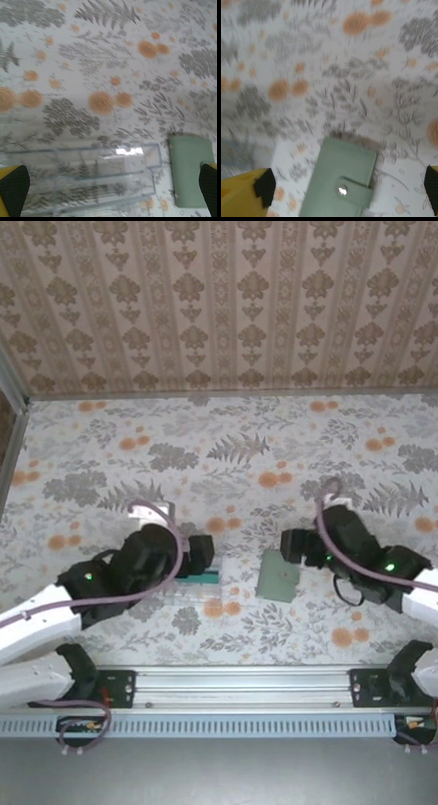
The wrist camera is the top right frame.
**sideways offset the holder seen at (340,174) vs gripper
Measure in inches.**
0.4 inches to the left.

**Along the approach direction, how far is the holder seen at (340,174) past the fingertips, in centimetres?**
Roughly 9.6 centimetres.

